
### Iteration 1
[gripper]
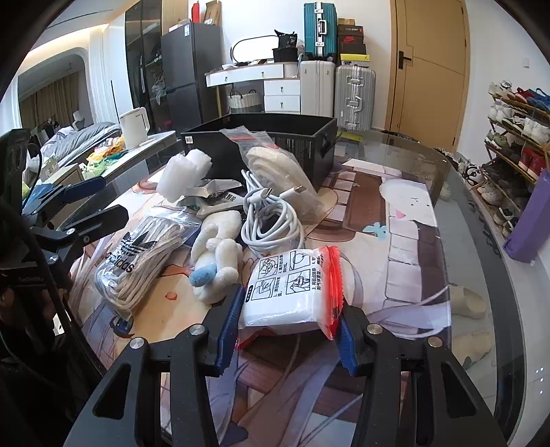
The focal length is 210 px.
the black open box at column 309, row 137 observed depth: 0.178 m.
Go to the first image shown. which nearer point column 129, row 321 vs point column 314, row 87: Point column 129, row 321.

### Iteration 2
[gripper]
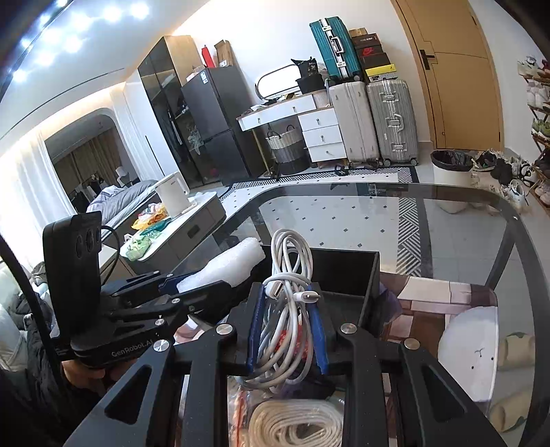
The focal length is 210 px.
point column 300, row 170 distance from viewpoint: 2.075 m.
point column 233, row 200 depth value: 2.030 m.

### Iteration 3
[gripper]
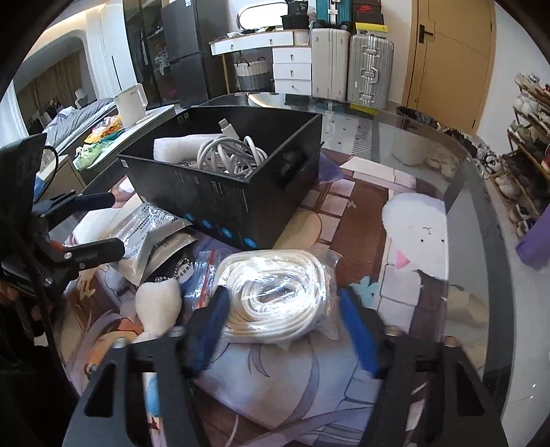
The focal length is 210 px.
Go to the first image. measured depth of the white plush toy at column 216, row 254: 0.133 m.
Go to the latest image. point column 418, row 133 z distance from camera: 0.370 m.
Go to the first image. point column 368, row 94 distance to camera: 1.372 m.
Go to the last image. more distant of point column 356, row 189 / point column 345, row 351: Point column 356, row 189.
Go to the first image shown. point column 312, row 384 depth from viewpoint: 0.098 m.
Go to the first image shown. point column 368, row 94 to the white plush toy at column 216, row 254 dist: 1.888 m.
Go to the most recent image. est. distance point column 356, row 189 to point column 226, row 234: 0.141 m.
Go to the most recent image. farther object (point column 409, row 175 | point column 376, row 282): Point column 409, row 175.
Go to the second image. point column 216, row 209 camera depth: 1.139 m.
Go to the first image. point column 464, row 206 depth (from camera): 0.238 m.
